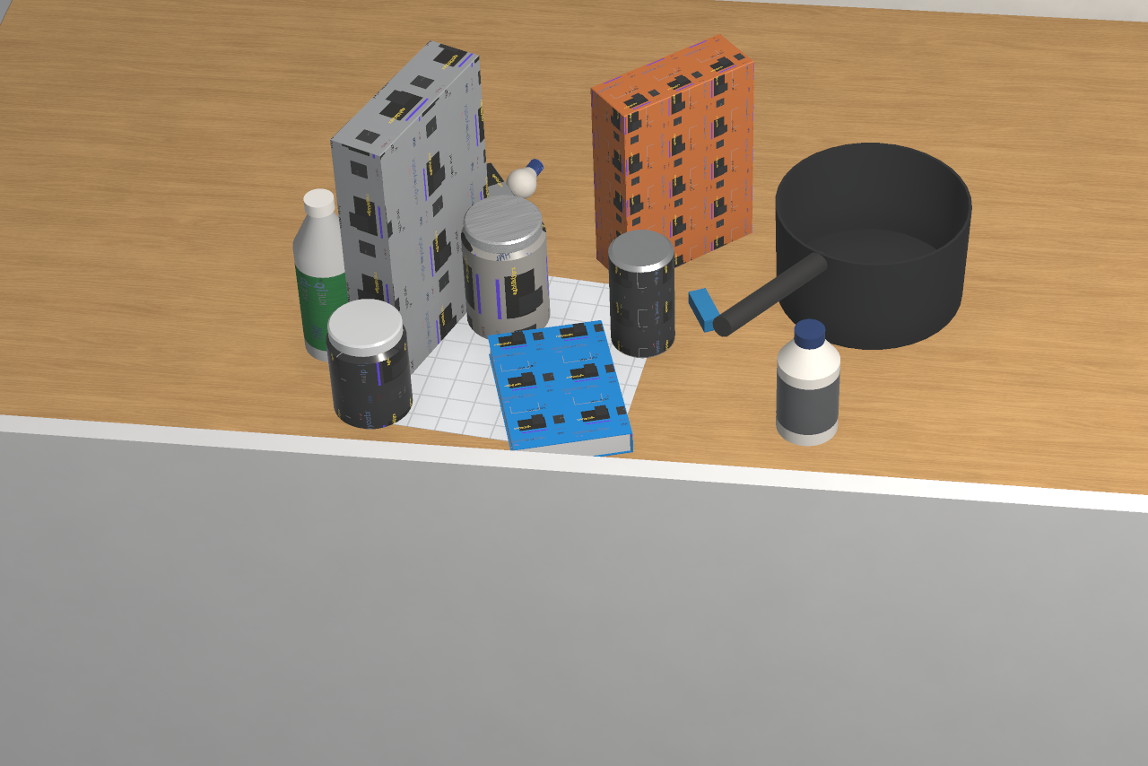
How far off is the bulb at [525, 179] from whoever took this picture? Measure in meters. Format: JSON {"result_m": 3.11}
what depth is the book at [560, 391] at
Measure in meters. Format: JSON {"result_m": 2.86}
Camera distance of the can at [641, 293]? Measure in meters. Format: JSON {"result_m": 2.87}
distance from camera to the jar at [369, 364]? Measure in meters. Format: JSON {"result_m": 2.80}
